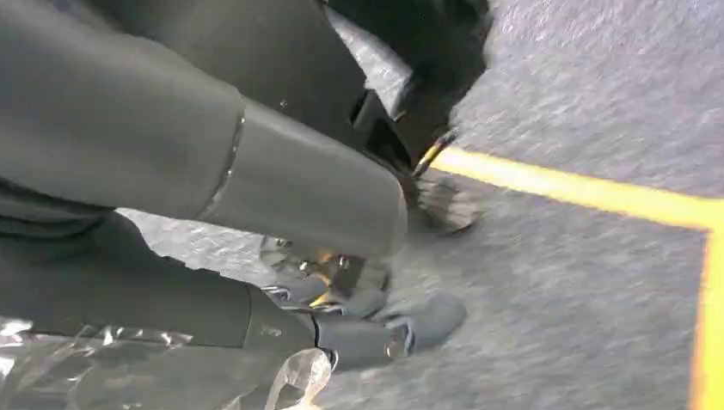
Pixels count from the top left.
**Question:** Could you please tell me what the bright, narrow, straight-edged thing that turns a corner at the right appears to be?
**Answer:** A yellow floor line

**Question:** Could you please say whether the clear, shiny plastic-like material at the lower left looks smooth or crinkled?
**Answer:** It looks crinkled

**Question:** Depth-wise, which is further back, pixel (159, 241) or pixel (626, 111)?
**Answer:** pixel (159, 241)

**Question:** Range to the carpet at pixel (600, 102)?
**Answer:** approximately 28.5 inches

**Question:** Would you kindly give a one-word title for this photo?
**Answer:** Robotics

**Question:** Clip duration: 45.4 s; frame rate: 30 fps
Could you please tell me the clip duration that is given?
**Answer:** 45.4 s

